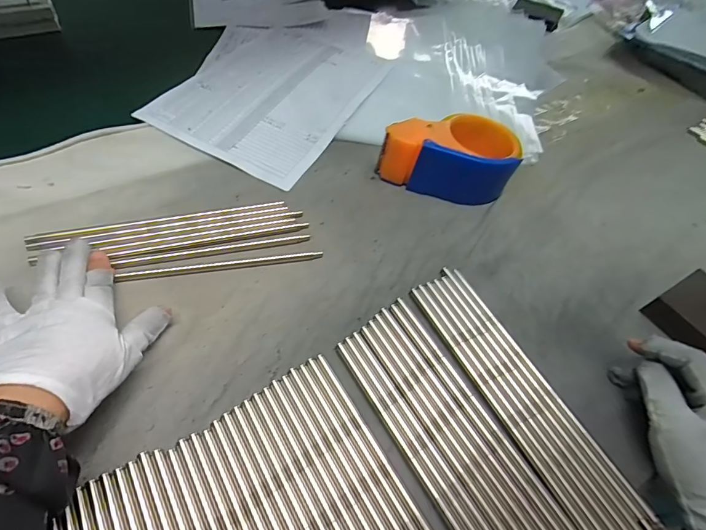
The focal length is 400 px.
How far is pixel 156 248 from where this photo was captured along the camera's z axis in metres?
0.340

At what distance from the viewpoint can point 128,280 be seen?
0.313m

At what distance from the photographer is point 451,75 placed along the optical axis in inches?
22.38

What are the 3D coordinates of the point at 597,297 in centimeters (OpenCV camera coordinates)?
(22.6, 3.0, 38.5)

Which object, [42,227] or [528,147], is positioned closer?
[42,227]

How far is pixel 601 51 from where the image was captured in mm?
711

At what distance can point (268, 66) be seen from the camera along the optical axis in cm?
53.6

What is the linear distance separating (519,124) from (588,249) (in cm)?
20.0

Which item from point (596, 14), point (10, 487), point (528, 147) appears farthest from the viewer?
point (596, 14)

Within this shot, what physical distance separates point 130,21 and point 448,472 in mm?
873

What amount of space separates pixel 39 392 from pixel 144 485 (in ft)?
0.287

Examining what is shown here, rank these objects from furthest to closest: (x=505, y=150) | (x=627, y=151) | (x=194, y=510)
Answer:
(x=627, y=151)
(x=505, y=150)
(x=194, y=510)

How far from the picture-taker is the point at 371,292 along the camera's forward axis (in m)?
0.349

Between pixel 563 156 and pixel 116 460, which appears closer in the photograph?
pixel 116 460

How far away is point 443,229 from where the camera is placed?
1.346ft

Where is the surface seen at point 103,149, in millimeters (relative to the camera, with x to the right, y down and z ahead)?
(-262, -121, 397)

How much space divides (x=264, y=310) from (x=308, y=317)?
36mm

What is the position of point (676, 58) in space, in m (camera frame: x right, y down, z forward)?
(0.481, -0.308, 0.627)

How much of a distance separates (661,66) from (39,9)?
0.909 metres

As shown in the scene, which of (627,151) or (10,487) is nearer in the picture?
(10,487)

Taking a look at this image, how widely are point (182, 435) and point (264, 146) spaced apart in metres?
0.308

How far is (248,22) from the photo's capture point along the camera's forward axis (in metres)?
0.610

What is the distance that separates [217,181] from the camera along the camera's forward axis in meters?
0.404
